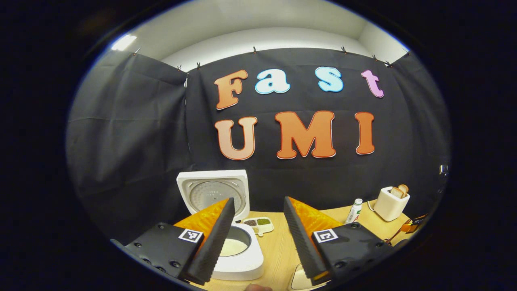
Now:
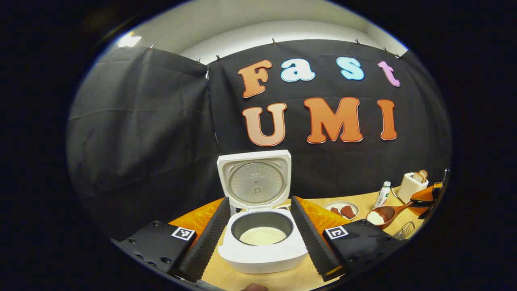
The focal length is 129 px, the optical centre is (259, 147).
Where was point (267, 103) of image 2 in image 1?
[239, 116]
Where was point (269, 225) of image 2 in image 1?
[233, 239]
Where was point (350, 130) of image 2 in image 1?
[322, 145]
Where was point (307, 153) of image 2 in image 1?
[276, 168]
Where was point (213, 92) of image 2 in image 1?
[189, 102]
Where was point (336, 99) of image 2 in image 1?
[309, 113]
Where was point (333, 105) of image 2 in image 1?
[305, 119]
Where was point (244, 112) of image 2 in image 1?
[216, 124]
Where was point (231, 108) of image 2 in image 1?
[205, 119]
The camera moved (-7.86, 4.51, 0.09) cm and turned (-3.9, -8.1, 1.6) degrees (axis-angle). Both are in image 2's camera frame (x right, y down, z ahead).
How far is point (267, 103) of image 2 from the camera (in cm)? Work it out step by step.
Match in image 1: (239, 116)
Lens distortion: too large to triangulate
Depth by eye: about 80.7 cm
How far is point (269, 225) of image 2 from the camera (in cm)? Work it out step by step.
Match in image 1: (233, 239)
Lens distortion: too large to triangulate
Depth by eye: about 45.3 cm
